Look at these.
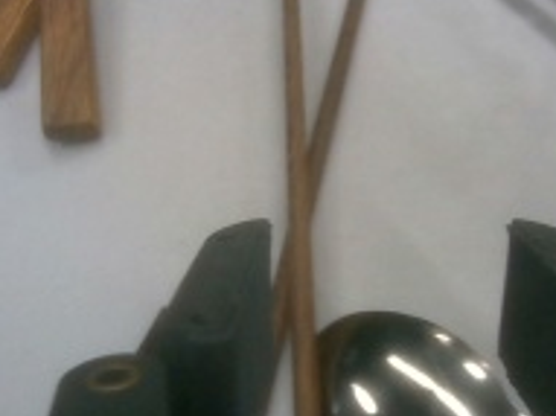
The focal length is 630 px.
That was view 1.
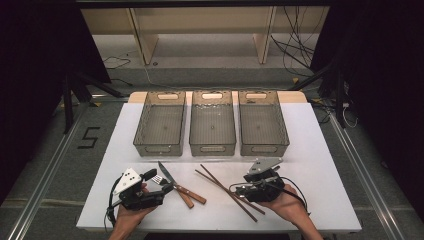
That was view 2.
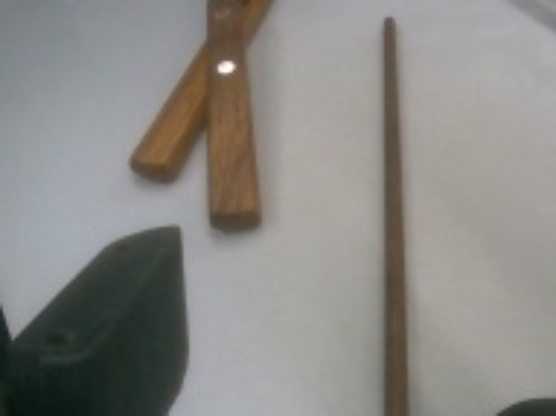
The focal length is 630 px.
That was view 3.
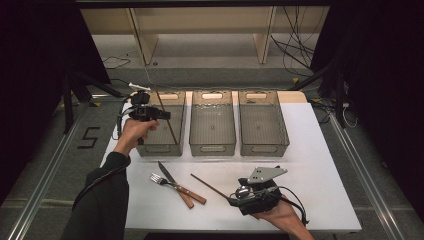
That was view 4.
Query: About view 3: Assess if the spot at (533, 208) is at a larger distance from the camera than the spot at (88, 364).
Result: Yes.
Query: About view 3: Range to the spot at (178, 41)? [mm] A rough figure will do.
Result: 271 mm.
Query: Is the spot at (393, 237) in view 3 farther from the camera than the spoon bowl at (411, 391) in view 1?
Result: Yes.
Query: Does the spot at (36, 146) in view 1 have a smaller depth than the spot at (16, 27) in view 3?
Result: Yes.
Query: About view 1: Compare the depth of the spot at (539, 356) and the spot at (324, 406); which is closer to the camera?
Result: The spot at (539, 356).
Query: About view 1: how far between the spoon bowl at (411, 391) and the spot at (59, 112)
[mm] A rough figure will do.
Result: 127 mm.
